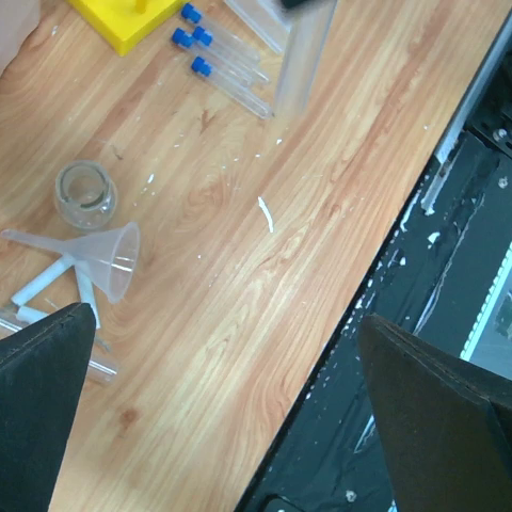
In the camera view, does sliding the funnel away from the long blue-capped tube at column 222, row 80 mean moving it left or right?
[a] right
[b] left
b
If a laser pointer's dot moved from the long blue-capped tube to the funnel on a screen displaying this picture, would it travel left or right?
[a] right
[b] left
b
